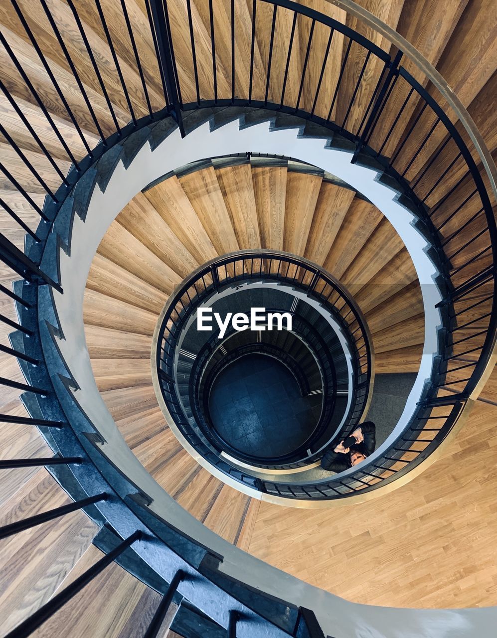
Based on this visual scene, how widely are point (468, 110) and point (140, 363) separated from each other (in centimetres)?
510

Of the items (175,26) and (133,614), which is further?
(175,26)

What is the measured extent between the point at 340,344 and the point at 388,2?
6393 mm

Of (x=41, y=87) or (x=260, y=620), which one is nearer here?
(x=260, y=620)

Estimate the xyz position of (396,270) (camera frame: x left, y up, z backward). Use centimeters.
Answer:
(-237, 78, -596)

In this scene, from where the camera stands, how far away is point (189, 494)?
5.08m

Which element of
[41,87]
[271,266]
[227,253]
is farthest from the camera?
[271,266]

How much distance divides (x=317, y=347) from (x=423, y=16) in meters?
7.21

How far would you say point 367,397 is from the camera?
5.91 meters

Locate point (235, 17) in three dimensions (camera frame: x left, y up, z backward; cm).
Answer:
(14, 315, -389)

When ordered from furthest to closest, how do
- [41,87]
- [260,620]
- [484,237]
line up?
[484,237]
[41,87]
[260,620]

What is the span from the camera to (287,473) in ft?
25.9

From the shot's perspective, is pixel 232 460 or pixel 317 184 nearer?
pixel 317 184

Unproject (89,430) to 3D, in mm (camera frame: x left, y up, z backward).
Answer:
(1011, -712, -2365)

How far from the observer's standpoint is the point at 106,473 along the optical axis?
2293 mm

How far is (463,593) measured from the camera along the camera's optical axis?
178 inches

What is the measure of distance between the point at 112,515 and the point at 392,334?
17.5ft

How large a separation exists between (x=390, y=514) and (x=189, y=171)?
218 inches

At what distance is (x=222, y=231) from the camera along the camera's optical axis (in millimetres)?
5676

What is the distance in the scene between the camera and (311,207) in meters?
5.71

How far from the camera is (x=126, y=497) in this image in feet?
7.25

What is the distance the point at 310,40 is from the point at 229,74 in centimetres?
114

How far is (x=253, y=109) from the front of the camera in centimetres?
423
